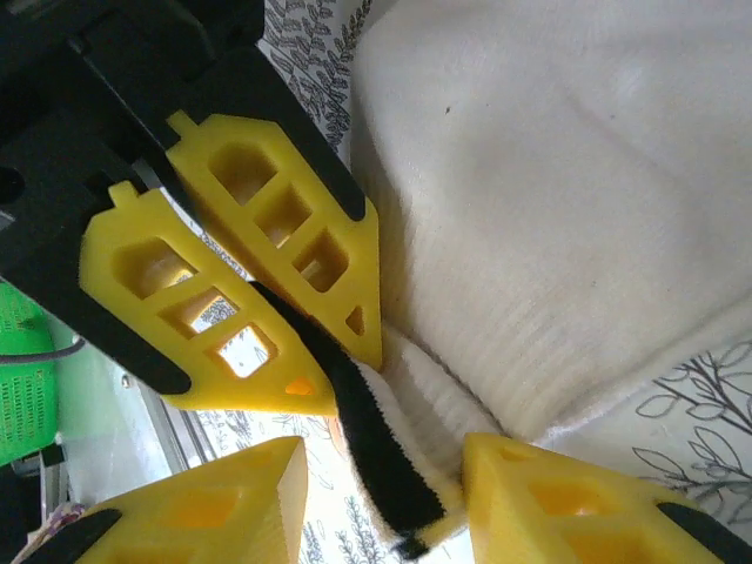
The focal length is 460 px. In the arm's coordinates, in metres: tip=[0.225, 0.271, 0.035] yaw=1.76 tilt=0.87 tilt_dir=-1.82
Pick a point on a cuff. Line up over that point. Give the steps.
Cuff: at (388, 460)
Spot straight below the gripper: (385, 456)
Error right in the picture ≈ 0.007 m
Error up in the picture ≈ 0.004 m
Picture right, in the arm's axes = (cos(yaw), sin(yaw)) = (cos(1.76), sin(1.76)) = (-0.188, 0.982)
Picture up, in the arm's axes = (-sin(yaw), cos(yaw)) = (-0.982, -0.188)
Move = error right × picture right + error up × picture up = 0.007 × (-0.188, 0.982) + 0.004 × (-0.982, -0.188) = (-0.005, 0.006) m
Goal = tip + move = (0.225, 0.271) + (-0.005, 0.006) = (0.220, 0.277) m
Length of the move = √((-0.005)² + 0.006²) = 0.008 m
Already lined up (within 0.02 m)? 0.008 < 0.02, so yes
